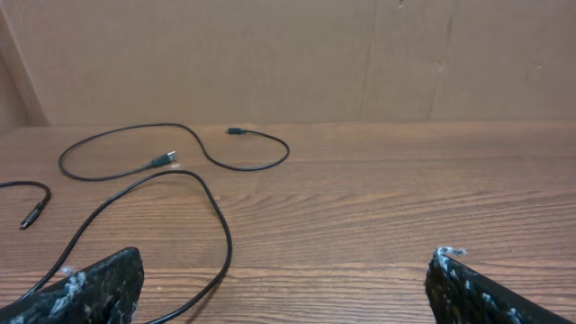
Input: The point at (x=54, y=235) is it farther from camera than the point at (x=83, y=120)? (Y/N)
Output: N
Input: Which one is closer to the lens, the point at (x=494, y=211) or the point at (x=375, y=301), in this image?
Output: The point at (x=375, y=301)
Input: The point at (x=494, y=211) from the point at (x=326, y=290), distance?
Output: 25.4 cm
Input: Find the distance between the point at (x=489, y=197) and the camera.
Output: 39.5 cm
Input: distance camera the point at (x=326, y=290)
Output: 27.5 cm
